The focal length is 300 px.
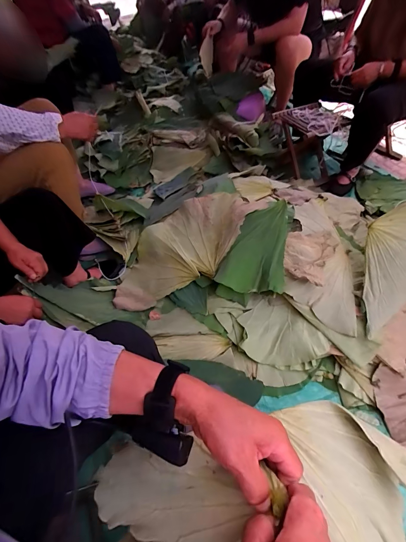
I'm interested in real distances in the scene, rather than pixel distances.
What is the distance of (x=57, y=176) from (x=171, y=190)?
55.0 cm

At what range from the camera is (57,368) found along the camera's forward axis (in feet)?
1.113

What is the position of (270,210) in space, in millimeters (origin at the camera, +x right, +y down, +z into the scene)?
(216, -192, 958)

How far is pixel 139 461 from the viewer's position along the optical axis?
42.9 centimetres

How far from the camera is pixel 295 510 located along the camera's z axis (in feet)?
0.840

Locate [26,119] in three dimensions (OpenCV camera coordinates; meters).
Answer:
(-0.528, -0.451, 0.899)

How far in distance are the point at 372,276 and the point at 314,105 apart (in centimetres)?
92.3

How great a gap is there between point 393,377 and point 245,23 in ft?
6.100

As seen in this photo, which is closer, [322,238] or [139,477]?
[139,477]

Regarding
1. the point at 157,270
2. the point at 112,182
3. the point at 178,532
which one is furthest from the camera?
the point at 112,182

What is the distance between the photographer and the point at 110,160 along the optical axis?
148.0 cm

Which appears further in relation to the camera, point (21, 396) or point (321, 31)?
point (321, 31)

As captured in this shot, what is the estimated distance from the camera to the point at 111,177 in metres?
1.539

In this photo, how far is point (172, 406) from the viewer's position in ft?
1.090

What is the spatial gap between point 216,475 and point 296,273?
628mm

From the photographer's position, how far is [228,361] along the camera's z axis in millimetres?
889

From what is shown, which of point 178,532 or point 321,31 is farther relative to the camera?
point 321,31

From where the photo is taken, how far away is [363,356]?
84.0 centimetres

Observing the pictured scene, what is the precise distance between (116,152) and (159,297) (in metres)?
0.853

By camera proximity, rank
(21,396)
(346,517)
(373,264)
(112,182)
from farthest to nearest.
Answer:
(112,182), (373,264), (346,517), (21,396)

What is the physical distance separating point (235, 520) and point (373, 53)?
1651 mm

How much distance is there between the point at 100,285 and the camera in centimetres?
107.6

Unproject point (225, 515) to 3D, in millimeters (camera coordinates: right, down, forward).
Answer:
(25, 271, 335)
